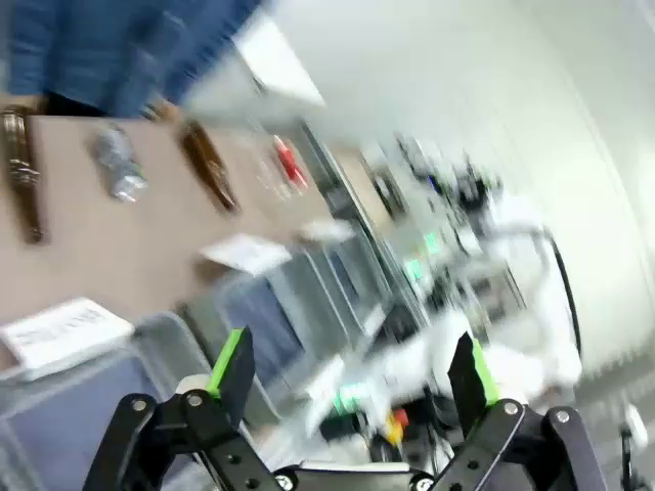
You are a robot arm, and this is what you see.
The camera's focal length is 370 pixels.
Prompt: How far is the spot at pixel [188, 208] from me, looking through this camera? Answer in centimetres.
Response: 64.1 centimetres

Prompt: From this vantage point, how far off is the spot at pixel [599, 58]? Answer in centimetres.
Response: 206.3 centimetres

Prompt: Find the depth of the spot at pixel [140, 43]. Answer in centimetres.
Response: 51.1 centimetres

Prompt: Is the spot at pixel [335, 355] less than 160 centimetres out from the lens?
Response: Yes

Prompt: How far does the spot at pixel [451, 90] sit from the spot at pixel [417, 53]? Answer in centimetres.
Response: 46.7 centimetres

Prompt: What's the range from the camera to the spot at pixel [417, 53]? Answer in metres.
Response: 2.988 metres

